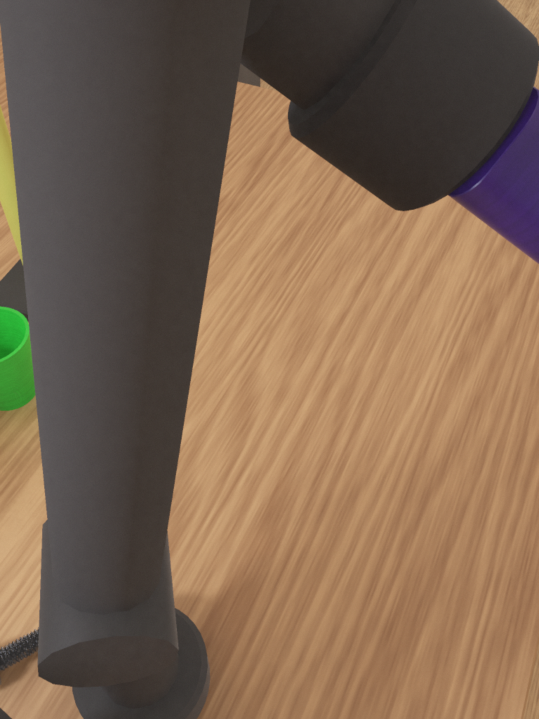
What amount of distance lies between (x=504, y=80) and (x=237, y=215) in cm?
65.6

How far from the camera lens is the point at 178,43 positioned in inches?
5.42

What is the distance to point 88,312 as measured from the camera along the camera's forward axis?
0.616 ft

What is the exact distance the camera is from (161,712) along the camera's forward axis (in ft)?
1.48

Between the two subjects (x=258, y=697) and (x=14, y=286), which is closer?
(x=258, y=697)

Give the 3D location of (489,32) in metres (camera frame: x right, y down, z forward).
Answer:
(0.064, -0.095, 0.202)

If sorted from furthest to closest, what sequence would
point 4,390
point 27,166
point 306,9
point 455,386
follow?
point 455,386 > point 4,390 > point 306,9 > point 27,166

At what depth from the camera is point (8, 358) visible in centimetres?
59.3

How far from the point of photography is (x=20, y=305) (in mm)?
721

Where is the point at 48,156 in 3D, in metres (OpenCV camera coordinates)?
(-0.050, -0.046, 0.157)

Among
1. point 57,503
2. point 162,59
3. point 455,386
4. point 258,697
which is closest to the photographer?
point 162,59

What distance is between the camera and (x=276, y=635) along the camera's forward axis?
516mm

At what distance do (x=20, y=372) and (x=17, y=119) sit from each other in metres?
0.49

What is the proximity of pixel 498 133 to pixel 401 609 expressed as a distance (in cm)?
41.3

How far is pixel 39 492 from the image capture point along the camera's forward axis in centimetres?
59.5

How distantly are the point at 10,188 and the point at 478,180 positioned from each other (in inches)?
21.95

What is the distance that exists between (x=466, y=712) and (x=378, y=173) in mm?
413

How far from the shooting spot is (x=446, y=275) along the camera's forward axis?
0.78 m

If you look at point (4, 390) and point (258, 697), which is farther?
point (4, 390)

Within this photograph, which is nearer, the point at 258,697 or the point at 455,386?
the point at 258,697

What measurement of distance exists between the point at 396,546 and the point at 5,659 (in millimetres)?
304

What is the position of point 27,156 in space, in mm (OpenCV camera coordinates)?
(-56, -47, 161)

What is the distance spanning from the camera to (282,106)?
1.01m
